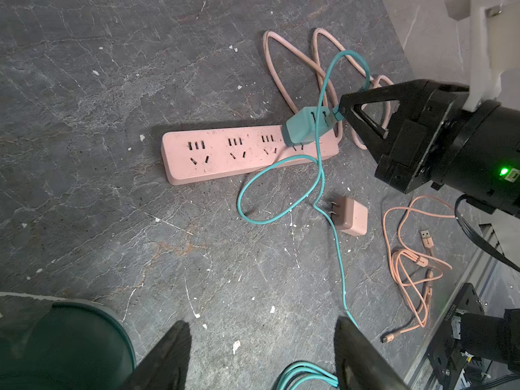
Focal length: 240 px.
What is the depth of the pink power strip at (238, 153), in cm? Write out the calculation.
Actual size ≈ 4.7 cm
Endpoints: (234, 127), (242, 173)
Apparent size = √((242 − 234)² + (173 − 127)²) = 47 px
Depth = focal length × actual size / apparent size = 240 × 4.7 / 47 = 24.0 cm
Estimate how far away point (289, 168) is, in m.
0.315
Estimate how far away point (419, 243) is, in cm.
43.0
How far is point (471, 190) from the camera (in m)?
0.169
